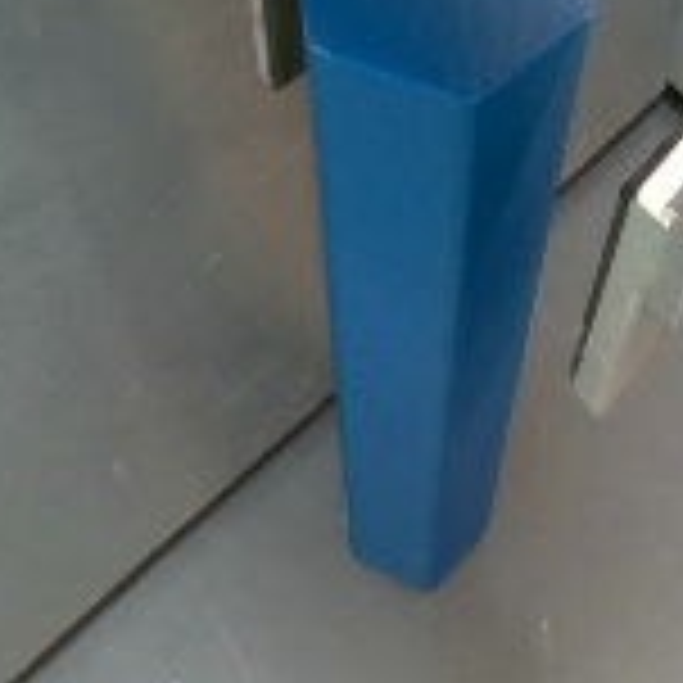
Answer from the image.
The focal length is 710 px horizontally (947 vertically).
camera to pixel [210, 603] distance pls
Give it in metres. Approx. 0.224 m.
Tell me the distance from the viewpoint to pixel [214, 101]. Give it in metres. Approx. 0.220 m.
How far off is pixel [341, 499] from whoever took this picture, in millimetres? Approx. 236 mm.
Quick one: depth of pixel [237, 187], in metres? Approx. 0.225 m.
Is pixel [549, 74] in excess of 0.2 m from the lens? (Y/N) N.
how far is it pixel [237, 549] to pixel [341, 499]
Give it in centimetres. Approx. 3.6 cm.
